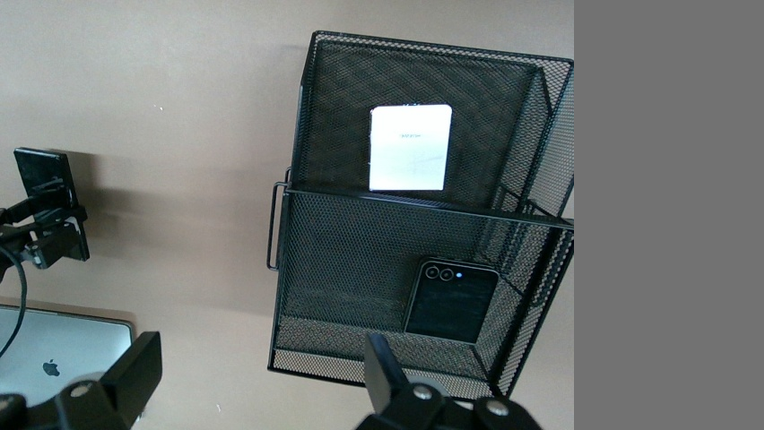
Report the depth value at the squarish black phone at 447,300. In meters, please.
About 0.333 metres
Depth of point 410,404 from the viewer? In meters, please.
About 0.099 metres
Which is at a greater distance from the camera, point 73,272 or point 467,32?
Point 73,272
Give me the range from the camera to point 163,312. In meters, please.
About 0.541 metres
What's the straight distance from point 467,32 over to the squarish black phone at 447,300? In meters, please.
About 0.289 metres
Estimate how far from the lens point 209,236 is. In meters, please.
About 0.488 metres
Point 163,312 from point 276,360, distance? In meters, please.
About 0.248 metres
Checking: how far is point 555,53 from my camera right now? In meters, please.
About 0.375 metres
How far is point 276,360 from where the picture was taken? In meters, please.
About 0.373 metres
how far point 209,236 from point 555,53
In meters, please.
About 0.466 metres
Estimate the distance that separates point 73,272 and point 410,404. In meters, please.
About 0.571 metres
